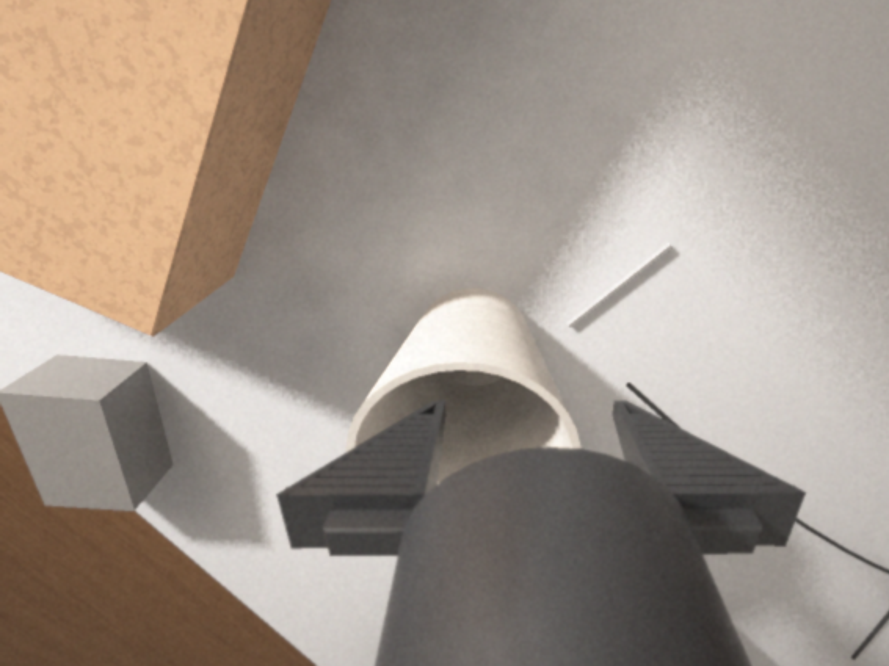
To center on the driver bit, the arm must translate right.
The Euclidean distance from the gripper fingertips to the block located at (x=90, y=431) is 23.4 cm.
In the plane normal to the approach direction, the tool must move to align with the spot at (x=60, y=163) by 15.0 cm to the left and 6.6 cm up.
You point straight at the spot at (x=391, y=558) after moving 8.5 cm to the left and 20.6 cm down.
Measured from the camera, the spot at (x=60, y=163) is 15.9 cm away.
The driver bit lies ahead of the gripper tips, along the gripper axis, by 10.8 cm.
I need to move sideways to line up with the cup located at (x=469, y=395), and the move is 2.5 cm to the left.
